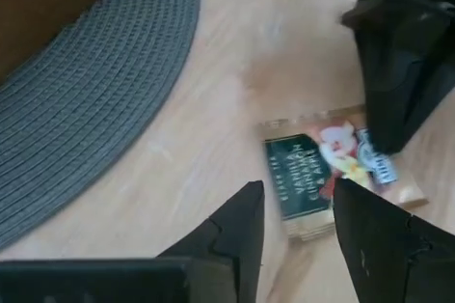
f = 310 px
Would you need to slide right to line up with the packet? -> yes
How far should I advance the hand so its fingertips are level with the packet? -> around 6.5 centimetres
